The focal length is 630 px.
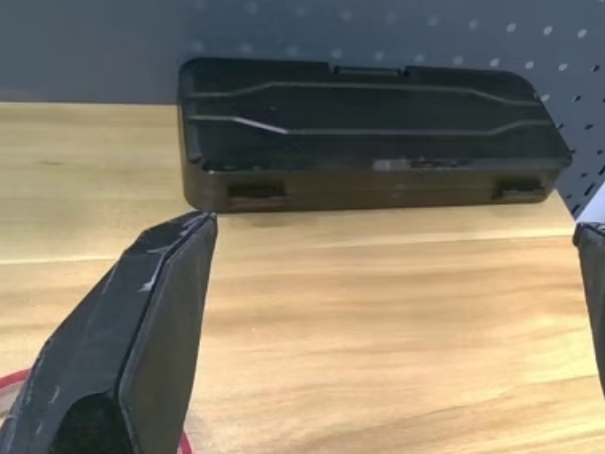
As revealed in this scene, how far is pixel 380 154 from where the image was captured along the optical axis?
1.026 ft

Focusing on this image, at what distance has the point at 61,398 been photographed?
77 mm

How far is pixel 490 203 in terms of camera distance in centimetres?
35.4

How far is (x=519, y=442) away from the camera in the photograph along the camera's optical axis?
0.27 meters

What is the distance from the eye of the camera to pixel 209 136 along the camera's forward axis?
0.30 meters

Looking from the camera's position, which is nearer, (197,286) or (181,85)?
(197,286)

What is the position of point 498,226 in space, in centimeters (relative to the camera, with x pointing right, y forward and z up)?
(11.1, 34.9, 0.1)

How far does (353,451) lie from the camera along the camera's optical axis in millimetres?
252

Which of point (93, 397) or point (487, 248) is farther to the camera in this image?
point (487, 248)

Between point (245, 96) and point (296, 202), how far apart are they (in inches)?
2.31

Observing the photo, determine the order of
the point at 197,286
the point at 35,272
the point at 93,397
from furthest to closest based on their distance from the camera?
the point at 35,272
the point at 197,286
the point at 93,397

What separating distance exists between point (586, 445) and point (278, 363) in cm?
14.1

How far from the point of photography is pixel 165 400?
94 mm

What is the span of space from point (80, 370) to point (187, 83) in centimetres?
25.1

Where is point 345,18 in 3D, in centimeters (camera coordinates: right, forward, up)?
(2.2, 32.1, 10.8)

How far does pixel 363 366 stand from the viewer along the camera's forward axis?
0.917 ft

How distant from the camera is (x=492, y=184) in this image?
33.9 centimetres

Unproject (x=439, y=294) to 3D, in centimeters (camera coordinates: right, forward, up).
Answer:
(6.9, 31.5, -3.4)

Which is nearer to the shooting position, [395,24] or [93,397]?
[93,397]

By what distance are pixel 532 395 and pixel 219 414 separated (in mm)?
142

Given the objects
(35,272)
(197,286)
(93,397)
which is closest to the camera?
(93,397)

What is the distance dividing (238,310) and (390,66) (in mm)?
163

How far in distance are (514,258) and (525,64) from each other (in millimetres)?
120
